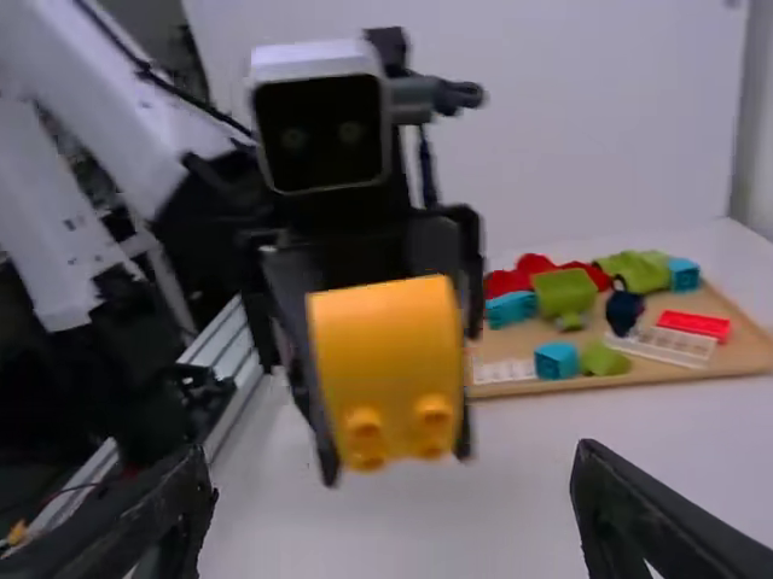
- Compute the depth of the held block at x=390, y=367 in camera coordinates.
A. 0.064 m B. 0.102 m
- B. 0.102 m
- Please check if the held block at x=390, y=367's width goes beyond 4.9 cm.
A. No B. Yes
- A. No
